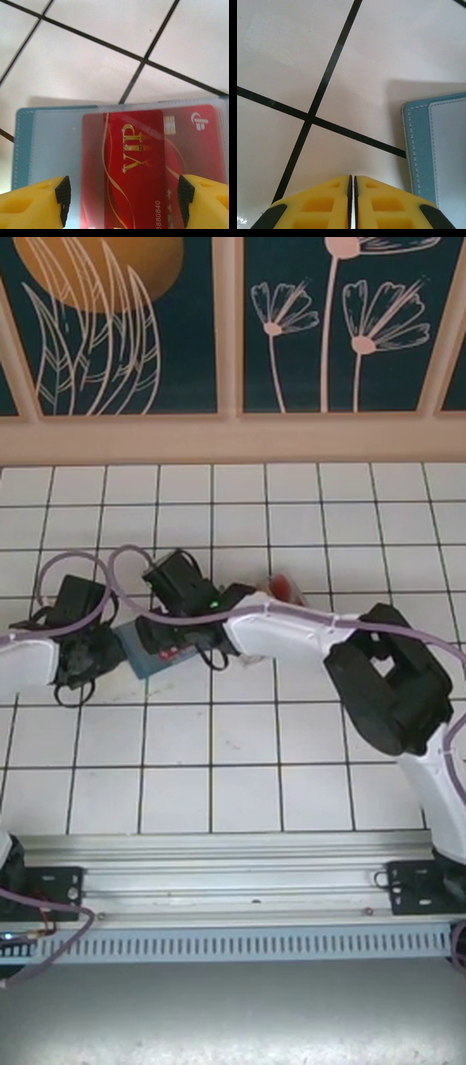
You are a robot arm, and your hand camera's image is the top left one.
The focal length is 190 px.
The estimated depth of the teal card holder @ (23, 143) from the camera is 12.8 cm.
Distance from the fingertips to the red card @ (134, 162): 2.2 cm.
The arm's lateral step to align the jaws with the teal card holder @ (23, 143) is 6.8 cm left.
